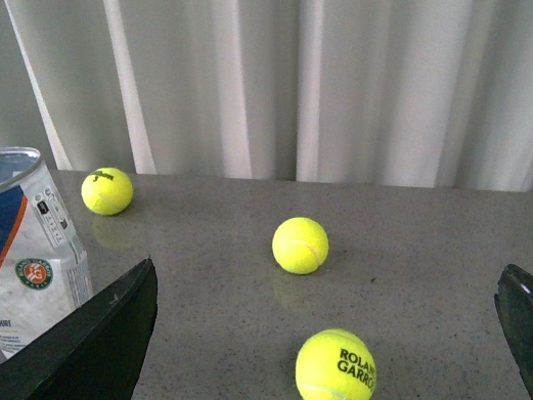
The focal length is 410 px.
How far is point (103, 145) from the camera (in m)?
0.741
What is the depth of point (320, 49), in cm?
57.0
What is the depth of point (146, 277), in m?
0.092
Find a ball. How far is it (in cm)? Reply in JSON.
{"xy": [336, 372], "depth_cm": 31.1}
